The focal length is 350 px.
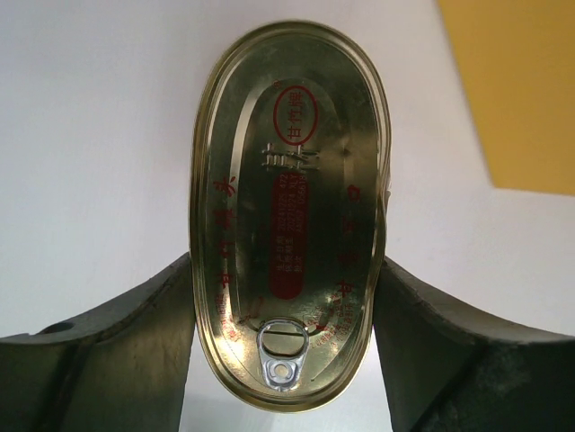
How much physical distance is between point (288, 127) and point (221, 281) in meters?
0.06

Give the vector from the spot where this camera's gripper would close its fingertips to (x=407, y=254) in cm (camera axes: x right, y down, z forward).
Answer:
(10.5, 1.4, 15.6)

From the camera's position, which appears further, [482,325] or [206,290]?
[206,290]

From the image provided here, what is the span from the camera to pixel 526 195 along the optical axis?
0.997 feet

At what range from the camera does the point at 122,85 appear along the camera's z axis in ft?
0.89

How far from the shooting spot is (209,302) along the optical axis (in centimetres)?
13.1

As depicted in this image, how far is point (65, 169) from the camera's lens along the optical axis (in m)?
0.28

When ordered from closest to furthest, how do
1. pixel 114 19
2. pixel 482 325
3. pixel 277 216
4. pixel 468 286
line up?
pixel 482 325 < pixel 277 216 < pixel 114 19 < pixel 468 286

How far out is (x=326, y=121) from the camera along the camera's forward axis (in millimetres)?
118

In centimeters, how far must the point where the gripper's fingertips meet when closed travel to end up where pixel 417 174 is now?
19.1

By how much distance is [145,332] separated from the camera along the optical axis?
87 mm

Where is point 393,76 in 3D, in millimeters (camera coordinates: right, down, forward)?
(84, -114, 283)

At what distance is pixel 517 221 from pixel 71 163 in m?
0.38

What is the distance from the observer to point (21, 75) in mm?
267

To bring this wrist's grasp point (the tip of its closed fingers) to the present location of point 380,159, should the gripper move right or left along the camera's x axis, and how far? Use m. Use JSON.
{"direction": "right", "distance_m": 0.033}

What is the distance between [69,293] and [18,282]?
1.66 inches

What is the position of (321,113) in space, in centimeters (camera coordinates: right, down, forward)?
(1.0, -3.5, 11.8)

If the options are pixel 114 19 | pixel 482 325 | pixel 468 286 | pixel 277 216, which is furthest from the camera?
pixel 468 286

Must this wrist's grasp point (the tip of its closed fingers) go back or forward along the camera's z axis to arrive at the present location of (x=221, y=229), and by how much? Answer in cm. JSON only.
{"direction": "back", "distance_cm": 2.1}

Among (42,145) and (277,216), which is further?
(42,145)

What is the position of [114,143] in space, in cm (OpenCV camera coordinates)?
(-14.0, -5.8, 27.8)

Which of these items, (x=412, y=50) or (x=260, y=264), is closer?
(x=260, y=264)

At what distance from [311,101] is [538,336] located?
0.294 feet

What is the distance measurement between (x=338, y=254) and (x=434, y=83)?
224mm

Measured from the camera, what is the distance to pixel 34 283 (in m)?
0.29

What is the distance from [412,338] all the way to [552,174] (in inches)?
8.13

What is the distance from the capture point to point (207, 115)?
12.0 cm
